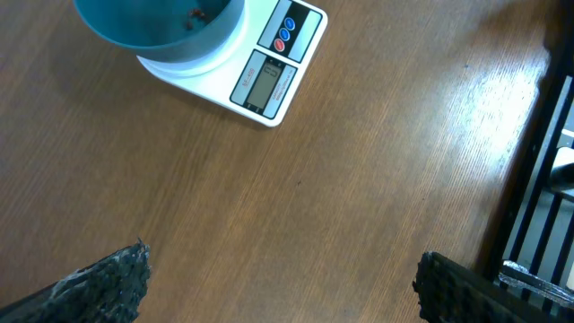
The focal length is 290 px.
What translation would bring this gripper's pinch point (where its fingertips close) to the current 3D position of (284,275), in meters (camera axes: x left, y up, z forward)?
(0.002, -0.089, 0.217)

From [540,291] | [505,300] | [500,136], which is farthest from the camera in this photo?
[500,136]

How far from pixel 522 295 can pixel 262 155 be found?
11.75 inches

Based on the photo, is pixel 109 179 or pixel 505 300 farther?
pixel 109 179

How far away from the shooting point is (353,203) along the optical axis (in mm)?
320

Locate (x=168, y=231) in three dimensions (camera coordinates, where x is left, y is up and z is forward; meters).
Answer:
(0.135, -0.078, 0.329)

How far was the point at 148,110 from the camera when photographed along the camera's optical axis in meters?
0.355

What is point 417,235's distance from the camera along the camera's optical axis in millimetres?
310

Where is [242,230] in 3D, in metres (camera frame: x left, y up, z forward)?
(0.050, -0.075, 0.324)

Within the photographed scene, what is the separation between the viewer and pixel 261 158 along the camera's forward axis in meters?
0.335

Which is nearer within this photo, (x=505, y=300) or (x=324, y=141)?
(x=505, y=300)

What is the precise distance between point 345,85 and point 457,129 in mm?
135

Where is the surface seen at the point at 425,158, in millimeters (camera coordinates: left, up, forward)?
(-153, 4, 322)

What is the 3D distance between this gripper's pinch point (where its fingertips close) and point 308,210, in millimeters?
229

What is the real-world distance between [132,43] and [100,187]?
0.562ft

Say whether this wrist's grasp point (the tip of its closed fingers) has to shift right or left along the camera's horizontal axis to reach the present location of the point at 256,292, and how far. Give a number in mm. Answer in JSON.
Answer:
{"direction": "left", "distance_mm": 32}

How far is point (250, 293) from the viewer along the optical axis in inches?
12.28

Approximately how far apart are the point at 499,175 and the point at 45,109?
0.547 m

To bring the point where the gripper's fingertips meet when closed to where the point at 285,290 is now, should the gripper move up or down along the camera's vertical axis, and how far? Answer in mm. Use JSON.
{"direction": "down", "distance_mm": 103}

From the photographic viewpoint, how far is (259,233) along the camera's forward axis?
322 millimetres

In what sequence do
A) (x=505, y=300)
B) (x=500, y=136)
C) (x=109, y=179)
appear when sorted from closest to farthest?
(x=505, y=300), (x=500, y=136), (x=109, y=179)

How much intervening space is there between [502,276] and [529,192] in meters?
0.089

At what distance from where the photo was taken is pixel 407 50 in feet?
1.128

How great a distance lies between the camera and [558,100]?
0.299 m

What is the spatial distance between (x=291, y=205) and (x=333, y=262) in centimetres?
7.5

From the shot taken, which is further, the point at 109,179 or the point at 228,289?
the point at 109,179

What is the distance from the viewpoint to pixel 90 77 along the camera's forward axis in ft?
1.212
